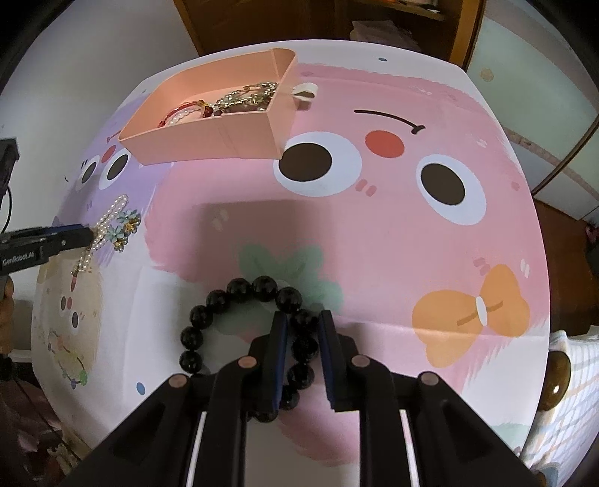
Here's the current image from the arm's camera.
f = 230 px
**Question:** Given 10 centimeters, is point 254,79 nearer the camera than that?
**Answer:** no

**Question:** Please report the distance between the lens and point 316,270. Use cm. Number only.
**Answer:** 13.8

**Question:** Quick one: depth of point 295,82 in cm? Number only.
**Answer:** 16.0

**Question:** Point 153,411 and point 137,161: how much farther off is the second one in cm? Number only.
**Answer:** 15.0

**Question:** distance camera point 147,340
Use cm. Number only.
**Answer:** 13.5

